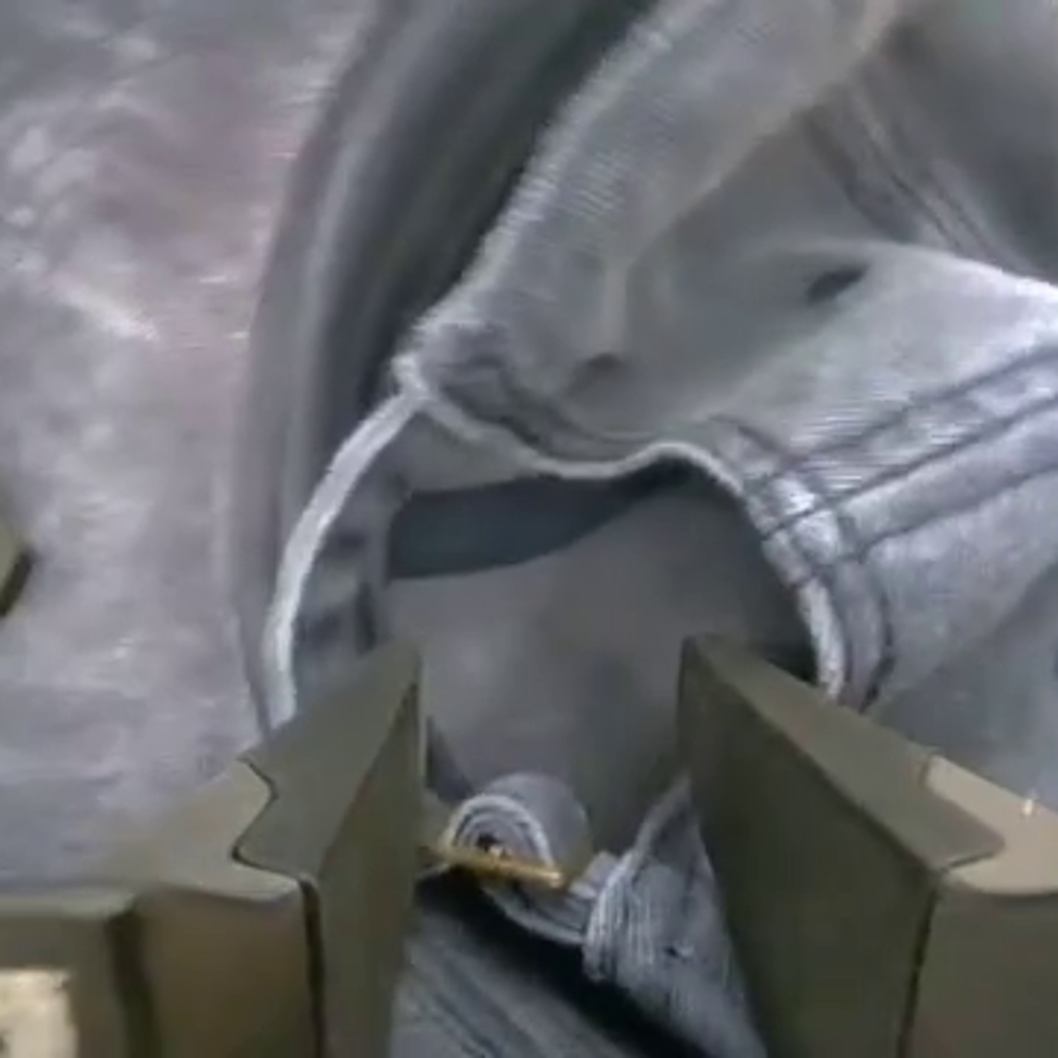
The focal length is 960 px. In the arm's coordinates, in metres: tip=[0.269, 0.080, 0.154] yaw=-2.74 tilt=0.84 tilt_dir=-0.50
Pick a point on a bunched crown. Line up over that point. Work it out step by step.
Bunched crown: at (956, 504)
Spot straight below the gripper: (628, 700)
Offset right in the image ~ 0.041 m
Offset up in the image ~ 0.017 m
Image right, in the arm's axes = (cos(yaw), sin(yaw)) = (cos(-2.74), sin(-2.74)) = (-0.920, -0.391)
Image up, in the arm's axes = (-sin(yaw), cos(yaw)) = (0.391, -0.920)
Move = offset right * image right + offset up * image up = 0.041 * (-0.920, -0.391) + 0.017 * (0.391, -0.920) = (-0.031, -0.032) m
New position = tip + move = (0.269, 0.080) + (-0.031, -0.032) = (0.238, 0.048) m
Distance to move = sqrt((-0.031)**2 + (-0.032)**2) = 0.045 m
Already lined up (within 0.02 m)? 0.045 >= 0.02, so no
